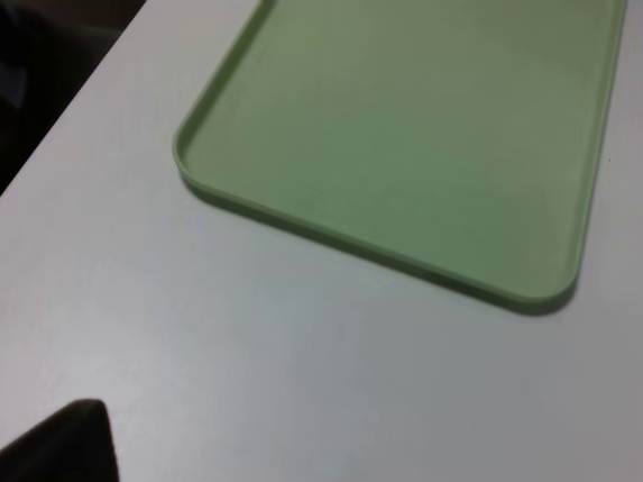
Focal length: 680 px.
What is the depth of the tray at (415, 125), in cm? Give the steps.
Actual size ~ 26.4 cm
Edge pixels: (206, 89), (598, 161)
Size in the image = sqrt((598 - 206)**2 + (161 - 89)**2) = 399 px
Distance from the camera = focal length * actual size / size in the image = 680 * 26.4 / 399 = 45.0 cm
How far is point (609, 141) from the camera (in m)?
0.479
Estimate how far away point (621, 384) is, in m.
0.386
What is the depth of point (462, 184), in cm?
44.1
